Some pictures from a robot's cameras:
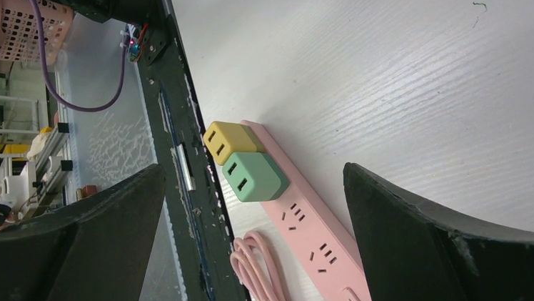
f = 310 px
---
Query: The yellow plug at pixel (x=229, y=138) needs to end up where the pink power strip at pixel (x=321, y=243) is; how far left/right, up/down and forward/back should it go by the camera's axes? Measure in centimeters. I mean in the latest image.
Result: Right by 7.7 centimeters, down by 8.5 centimeters, back by 2.3 centimeters.
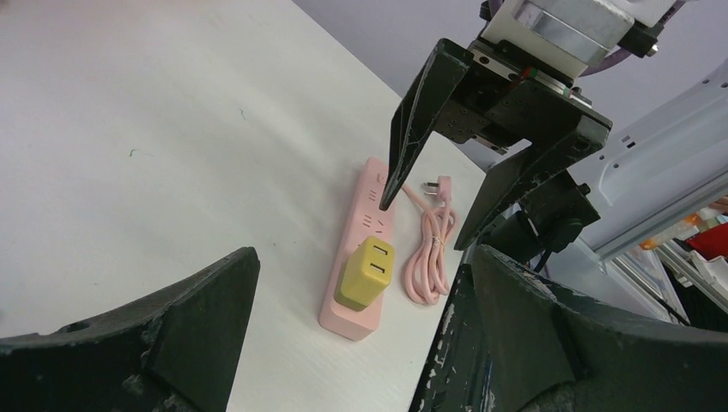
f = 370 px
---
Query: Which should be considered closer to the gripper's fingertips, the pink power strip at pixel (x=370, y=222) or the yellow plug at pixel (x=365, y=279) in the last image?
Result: The yellow plug.
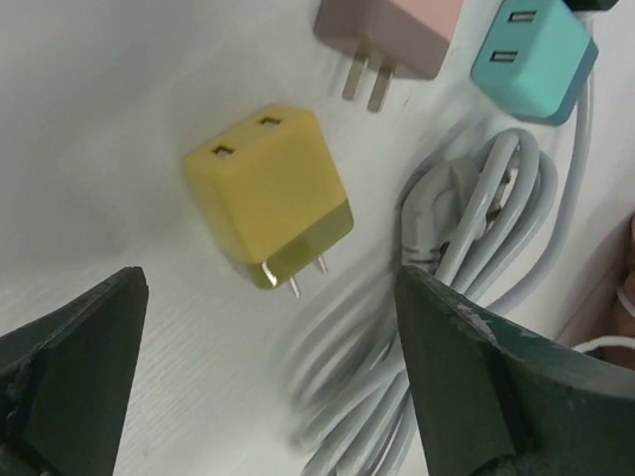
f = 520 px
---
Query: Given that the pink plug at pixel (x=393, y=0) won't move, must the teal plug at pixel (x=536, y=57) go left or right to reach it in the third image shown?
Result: Left.
